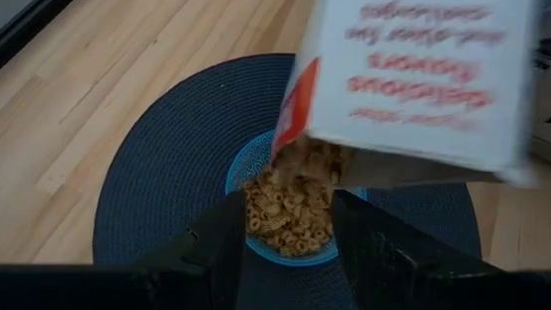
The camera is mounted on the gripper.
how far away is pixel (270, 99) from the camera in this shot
In camera coordinates, pixel (270, 99) has a depth of 373 millimeters.

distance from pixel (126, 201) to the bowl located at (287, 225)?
A straight line from pixel (126, 201) to the bowl located at (287, 225) would be 163 millimeters long.

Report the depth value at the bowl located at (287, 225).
The range from the camera to the bowl located at (287, 225) is 274 millimeters.

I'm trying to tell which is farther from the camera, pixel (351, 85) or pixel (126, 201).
Measured from the camera, the farther of pixel (351, 85) and pixel (126, 201) is pixel (126, 201).

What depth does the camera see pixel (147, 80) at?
From the viewpoint of this photo, pixel (147, 80) is 372 millimeters away.

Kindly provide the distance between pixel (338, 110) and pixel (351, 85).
Taking depth into account, pixel (338, 110) and pixel (351, 85) are 9 millimeters apart.

